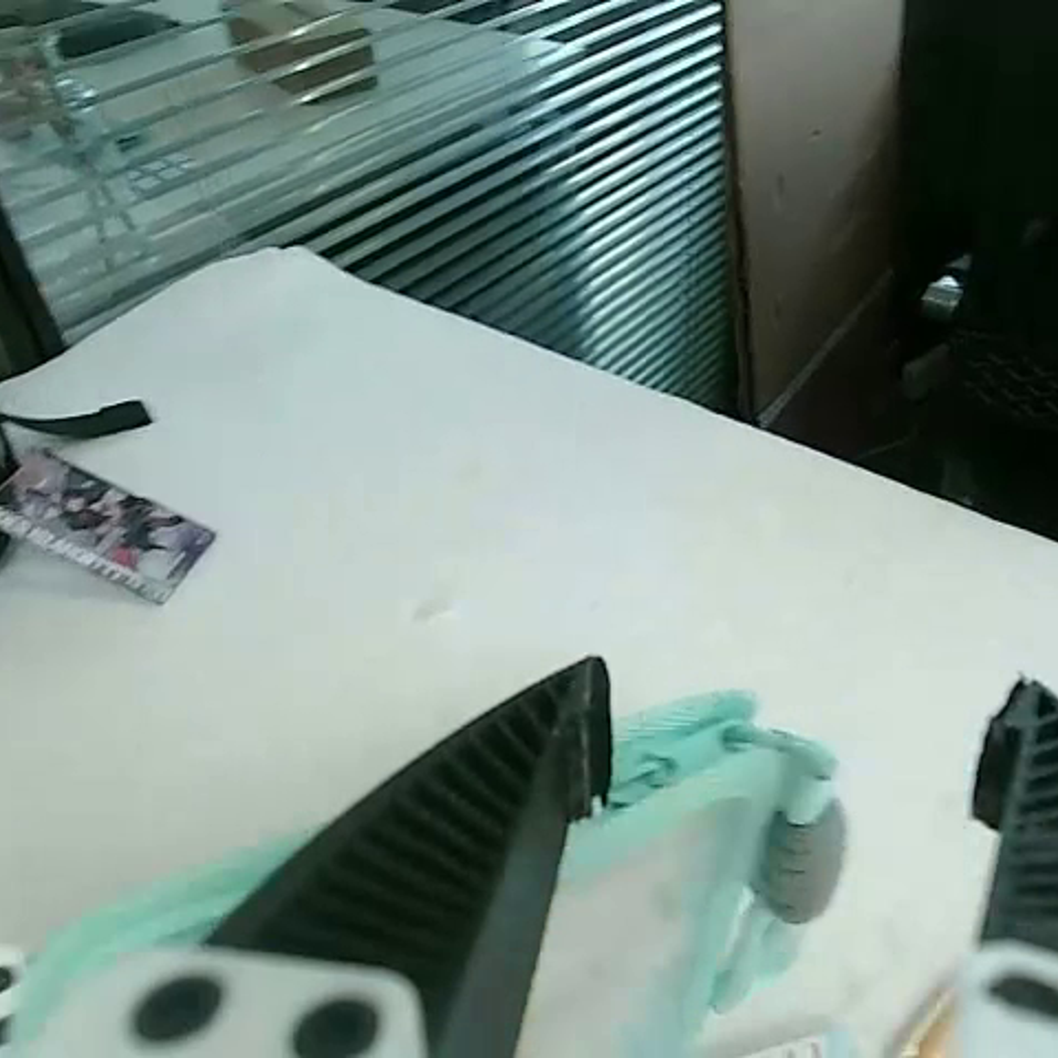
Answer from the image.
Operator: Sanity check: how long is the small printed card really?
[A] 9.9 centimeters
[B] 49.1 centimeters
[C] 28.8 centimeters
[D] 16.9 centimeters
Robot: A
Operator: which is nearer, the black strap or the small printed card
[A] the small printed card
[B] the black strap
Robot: A
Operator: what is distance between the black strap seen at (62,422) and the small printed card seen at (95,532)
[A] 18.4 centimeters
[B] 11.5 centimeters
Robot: B
